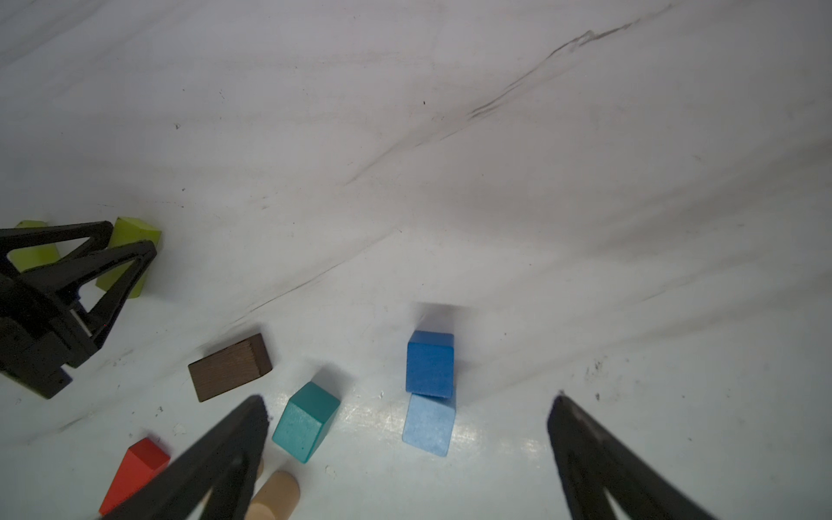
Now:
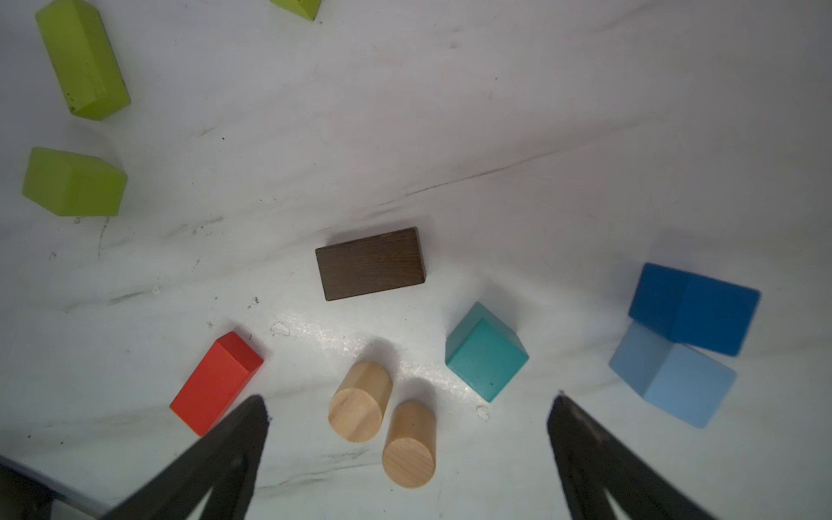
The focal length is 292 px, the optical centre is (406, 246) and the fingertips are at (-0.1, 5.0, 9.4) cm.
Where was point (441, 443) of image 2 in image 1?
[303, 502]
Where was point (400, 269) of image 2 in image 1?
[244, 369]
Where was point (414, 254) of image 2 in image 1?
[252, 356]
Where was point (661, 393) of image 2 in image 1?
[413, 435]
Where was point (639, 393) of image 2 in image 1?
[406, 438]
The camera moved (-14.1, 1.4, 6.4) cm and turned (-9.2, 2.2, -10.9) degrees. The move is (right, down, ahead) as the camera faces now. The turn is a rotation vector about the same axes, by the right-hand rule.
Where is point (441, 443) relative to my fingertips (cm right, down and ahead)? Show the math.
Match in image 1: (303, 502)
Lens distortion: small
Without the rotation = (303, 502) rotated by (9.2, -2.2, 10.9) degrees = (264, 411)
Parallax in x = 264 - 441 = -177 px
Pixels from centre = 264 - 406 = -142 px
Depth = (focal length * move right - pixels from centre * move ahead) / parallax = (292 * (-14.1) - (-142) * 6.4) / (-177) = (-4117.2 - (-908.8)) / (-177) = -3208.4 / (-177) = 18.1 cm
Right of the camera: about 2.2 cm
Down from the camera: about 11.5 cm
Offset = (right, down, depth) - fingertips = (2.2, 11.5, 18.1) - (-0.1, 5.0, 9.4) = (2.3, 6.5, 8.7) cm
Between the fingers? no
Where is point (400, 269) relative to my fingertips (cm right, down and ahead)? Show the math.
Match in image 1: (244, 369)
Lens distortion: small
Without the rotation = (244, 369) rotated by (9.2, -2.2, 10.9) degrees = (221, 287)
Parallax in x = 221 - 400 = -179 px
Pixels from centre = 221 - 406 = -185 px
Depth = (focal length * move right - pixels from centre * move ahead) / parallax = (292 * (-14.1) - (-185) * 6.4) / (-179) = (-4117.2 - (-1184)) / (-179) = -2933.2 / (-179) = 16.4 cm
Right of the camera = (x - centre x) * depth / focal length = (400 - 406) * 16.4 / 292 = -0.3 cm
Down from the camera = (y - centre y) * depth / focal length = (269 - 246) * 16.4 / 292 = 1.3 cm
Offset = (right, down, depth) - fingertips = (-0.3, 1.3, 16.4) - (-0.1, 5.0, 9.4) = (-0.2, -3.7, 7.0) cm
Between the fingers? no
